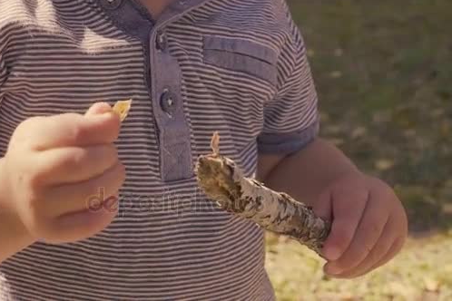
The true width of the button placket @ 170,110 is 1.9 cm.
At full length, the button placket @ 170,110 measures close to 10.1 cm.
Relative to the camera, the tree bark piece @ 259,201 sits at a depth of 74.8 cm.
